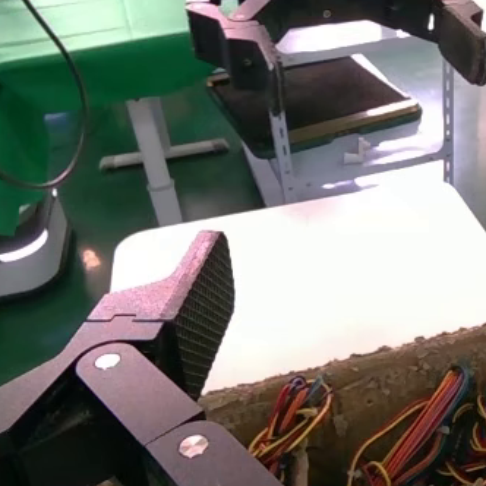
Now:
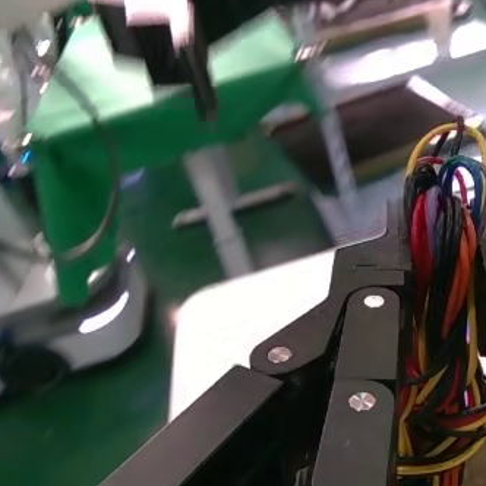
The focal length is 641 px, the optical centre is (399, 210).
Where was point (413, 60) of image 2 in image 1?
[357, 36]
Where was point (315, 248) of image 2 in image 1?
[246, 205]
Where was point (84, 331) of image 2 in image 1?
[2, 263]
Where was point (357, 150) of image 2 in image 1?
[295, 115]
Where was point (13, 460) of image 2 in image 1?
out of view
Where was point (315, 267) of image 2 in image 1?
[251, 221]
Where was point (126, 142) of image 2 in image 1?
[71, 80]
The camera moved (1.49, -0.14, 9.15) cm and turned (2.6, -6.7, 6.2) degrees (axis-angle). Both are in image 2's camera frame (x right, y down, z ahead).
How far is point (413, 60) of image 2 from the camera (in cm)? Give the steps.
Same point in image 1: (357, 36)
Lens distortion: small
Without the rotation = (357, 36) rotated by (-2.6, 6.7, -6.2) degrees = (415, 69)
Disparity in y = 69 − 60 = 9 px, too small to triangulate
Depth by eye ≈ 154.5 cm
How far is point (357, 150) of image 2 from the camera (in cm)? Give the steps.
Same point in image 1: (295, 115)
Lens distortion: small
Without the rotation = (295, 115) rotated by (-2.6, 6.7, -6.2) degrees = (363, 153)
Disparity in x = 363 − 357 = 6 px, too small to triangulate
Depth by eye ≈ 183.5 cm
